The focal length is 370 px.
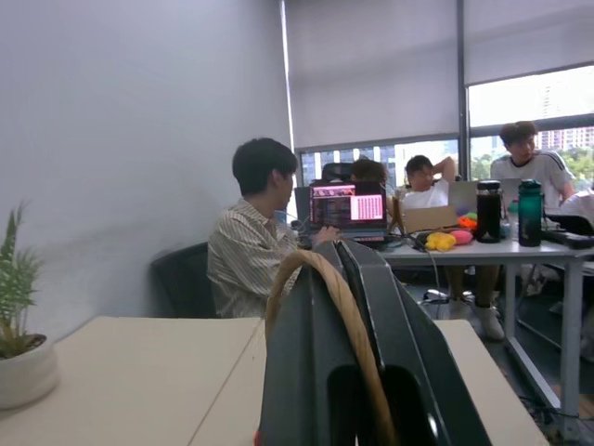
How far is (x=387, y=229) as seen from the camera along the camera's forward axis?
54.88 inches

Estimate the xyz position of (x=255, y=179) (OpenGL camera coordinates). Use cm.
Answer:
(-11.0, 12.5, -101.2)

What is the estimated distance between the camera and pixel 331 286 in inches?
2.75

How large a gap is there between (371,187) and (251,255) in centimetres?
68.0

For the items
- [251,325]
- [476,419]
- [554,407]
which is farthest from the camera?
[554,407]

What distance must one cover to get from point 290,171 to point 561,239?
797 mm

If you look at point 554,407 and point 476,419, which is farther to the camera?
point 554,407

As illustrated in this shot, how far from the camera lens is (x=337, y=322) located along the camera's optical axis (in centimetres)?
6.6

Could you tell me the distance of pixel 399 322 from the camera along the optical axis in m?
0.065

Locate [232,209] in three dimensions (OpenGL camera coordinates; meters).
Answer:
(-0.174, 0.043, -1.012)

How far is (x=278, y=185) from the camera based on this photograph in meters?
1.027

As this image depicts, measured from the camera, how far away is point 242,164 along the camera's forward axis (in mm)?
1013

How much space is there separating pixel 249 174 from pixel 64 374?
618 millimetres

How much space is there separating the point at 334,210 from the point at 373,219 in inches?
6.20

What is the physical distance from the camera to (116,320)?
0.854m

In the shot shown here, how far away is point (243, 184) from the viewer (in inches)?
40.61

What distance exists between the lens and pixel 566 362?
1.011m

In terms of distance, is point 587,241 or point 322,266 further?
point 587,241

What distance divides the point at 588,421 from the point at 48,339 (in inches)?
56.16

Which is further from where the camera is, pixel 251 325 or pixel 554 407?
pixel 554 407

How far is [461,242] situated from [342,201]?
475 mm

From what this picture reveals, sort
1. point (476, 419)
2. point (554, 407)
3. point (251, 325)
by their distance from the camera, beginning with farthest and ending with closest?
point (554, 407)
point (251, 325)
point (476, 419)

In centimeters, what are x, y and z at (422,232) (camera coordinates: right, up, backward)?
(44.4, -2.6, -127.7)
